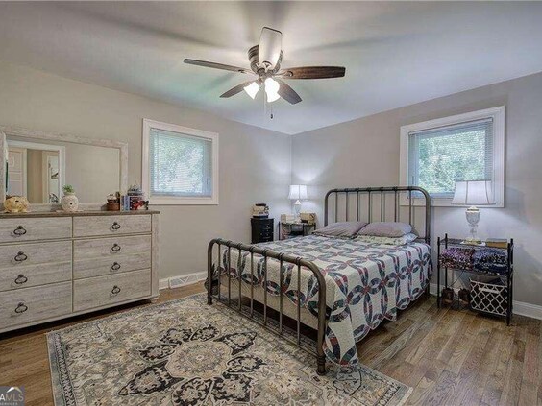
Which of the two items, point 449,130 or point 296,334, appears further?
point 449,130

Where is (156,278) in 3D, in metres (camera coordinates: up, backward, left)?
(-0.87, -2.96, 1.32)

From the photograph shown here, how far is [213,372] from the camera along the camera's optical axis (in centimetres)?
173

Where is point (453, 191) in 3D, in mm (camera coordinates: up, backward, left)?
(139, -3136, -2231)

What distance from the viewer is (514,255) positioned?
8.84ft

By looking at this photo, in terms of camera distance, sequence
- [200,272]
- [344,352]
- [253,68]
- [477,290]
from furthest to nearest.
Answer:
[200,272] → [477,290] → [253,68] → [344,352]

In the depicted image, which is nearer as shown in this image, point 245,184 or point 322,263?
point 322,263

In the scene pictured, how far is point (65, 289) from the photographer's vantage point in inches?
95.3

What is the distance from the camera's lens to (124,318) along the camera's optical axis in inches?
99.1

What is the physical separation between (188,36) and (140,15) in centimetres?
35

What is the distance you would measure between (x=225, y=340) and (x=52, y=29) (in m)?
2.82

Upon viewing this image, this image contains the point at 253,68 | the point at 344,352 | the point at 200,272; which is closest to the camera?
the point at 344,352

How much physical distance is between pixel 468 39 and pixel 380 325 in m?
2.55

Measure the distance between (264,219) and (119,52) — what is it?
295cm

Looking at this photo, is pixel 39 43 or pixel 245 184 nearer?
pixel 39 43

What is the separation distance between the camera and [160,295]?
10.5ft

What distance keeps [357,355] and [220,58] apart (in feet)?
9.06

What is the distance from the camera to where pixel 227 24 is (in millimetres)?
1913

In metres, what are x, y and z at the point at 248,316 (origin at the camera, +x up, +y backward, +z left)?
(-1.10, -2.49, 0.22)

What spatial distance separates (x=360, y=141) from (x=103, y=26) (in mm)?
3403

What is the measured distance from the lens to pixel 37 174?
2.64m

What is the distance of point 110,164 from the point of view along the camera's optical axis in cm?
307

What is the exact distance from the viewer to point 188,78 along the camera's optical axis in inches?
109
